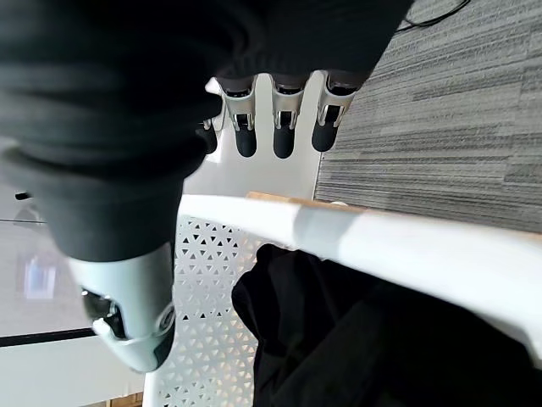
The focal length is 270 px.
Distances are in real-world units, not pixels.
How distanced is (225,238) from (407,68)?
67.4cm

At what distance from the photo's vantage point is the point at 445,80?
1.896 feet

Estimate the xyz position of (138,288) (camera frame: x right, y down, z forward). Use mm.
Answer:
(-27, 16, 60)

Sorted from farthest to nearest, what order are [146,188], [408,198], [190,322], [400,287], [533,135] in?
[408,198], [533,135], [190,322], [400,287], [146,188]

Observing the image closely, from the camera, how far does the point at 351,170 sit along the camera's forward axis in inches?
30.56

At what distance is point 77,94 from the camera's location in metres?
0.040

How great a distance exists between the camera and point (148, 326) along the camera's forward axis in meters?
0.065

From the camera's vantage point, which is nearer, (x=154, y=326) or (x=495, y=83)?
(x=154, y=326)

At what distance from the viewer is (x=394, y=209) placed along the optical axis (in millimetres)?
650

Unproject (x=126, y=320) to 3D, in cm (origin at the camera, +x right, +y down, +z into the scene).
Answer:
(-3.1, 2.4, 6.2)

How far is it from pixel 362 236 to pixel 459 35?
738mm

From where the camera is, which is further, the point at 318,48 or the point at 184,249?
the point at 184,249

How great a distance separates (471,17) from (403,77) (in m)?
0.159

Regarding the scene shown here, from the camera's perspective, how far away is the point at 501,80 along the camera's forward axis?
48.9 cm

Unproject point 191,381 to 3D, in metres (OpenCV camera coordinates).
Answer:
(-0.062, 0.155, 0.252)

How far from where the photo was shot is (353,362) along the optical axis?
0.079 meters

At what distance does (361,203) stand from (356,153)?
0.485 ft

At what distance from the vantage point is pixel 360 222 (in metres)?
0.072

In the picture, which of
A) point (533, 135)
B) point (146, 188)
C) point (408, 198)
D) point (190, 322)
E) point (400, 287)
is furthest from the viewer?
point (408, 198)

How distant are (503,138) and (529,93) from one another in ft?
0.262

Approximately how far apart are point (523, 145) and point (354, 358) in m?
0.589

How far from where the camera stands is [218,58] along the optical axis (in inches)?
2.12

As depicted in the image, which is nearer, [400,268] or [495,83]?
[400,268]
